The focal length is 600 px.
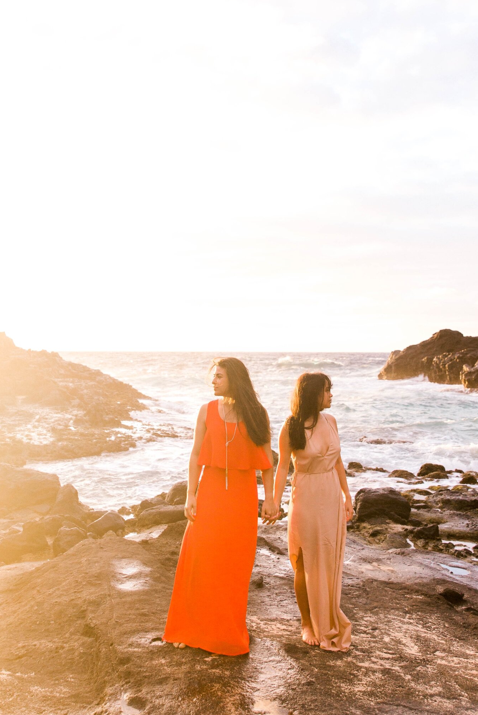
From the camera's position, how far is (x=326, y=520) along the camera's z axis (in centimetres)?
492

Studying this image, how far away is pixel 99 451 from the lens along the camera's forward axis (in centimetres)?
1821

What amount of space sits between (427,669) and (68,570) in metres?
3.42

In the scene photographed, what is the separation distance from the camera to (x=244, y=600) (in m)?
4.59

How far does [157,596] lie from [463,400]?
1331 inches

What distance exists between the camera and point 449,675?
15.0 feet

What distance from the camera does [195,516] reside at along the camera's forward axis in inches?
182

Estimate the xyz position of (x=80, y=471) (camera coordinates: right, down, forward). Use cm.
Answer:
(-414, 296, 1586)

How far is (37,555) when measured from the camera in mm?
8662

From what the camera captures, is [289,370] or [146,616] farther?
[289,370]

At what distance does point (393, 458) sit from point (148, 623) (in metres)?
15.3

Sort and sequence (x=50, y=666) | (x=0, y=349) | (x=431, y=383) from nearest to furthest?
1. (x=50, y=666)
2. (x=0, y=349)
3. (x=431, y=383)

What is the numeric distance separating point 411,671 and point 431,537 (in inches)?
230

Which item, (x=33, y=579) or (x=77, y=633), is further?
(x=33, y=579)

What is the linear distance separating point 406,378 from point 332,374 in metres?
12.9

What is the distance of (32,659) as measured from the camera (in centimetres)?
454

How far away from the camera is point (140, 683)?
158 inches

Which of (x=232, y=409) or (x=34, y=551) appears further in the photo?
(x=34, y=551)

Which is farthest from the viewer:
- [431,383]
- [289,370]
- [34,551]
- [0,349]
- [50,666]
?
[289,370]

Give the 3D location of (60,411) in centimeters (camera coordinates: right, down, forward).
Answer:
(-721, 215, 2427)

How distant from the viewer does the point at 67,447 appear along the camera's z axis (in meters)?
18.1

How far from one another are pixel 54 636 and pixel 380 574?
3.91 m

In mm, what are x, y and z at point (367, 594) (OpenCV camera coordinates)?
(1304, 2397, 6402)
